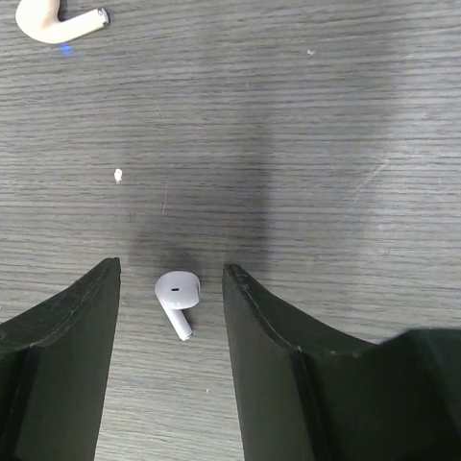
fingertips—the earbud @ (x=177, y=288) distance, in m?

0.006 m

